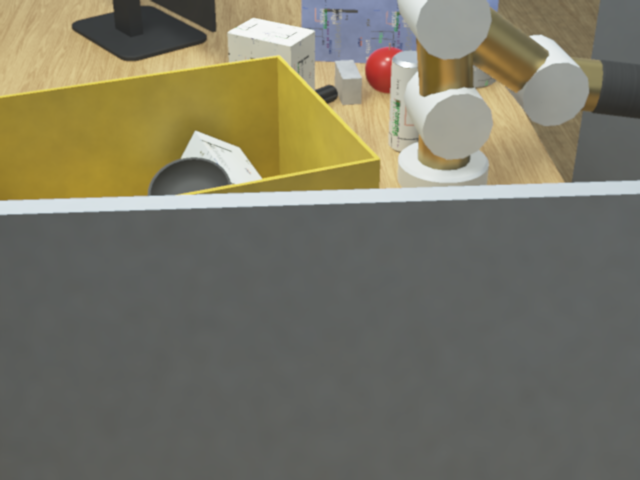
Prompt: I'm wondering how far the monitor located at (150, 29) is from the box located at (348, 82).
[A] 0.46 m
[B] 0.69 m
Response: A

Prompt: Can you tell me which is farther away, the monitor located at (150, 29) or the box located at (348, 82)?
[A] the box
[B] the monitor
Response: B

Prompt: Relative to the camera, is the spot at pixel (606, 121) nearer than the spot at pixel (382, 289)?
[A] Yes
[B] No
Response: B

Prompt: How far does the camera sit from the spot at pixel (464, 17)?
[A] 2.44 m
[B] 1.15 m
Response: B

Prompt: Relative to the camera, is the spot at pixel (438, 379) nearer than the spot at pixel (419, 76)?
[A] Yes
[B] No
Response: A

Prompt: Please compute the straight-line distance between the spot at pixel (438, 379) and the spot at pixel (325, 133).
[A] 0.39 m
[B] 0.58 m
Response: A

